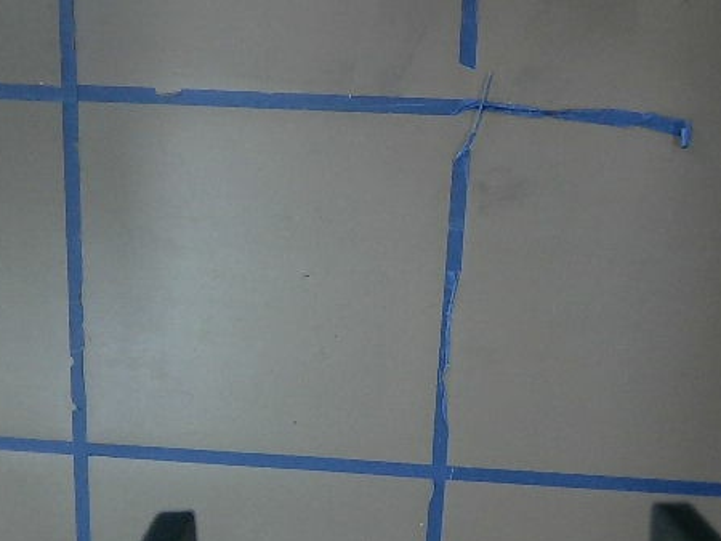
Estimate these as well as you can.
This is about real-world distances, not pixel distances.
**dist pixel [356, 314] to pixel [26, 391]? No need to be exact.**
0.23 m

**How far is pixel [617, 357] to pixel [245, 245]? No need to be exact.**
0.25 m

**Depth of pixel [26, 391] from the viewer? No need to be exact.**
0.51 m

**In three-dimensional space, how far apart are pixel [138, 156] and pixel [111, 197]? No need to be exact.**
0.03 m

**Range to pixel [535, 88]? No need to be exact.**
0.44 m

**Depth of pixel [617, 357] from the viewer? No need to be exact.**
0.48 m

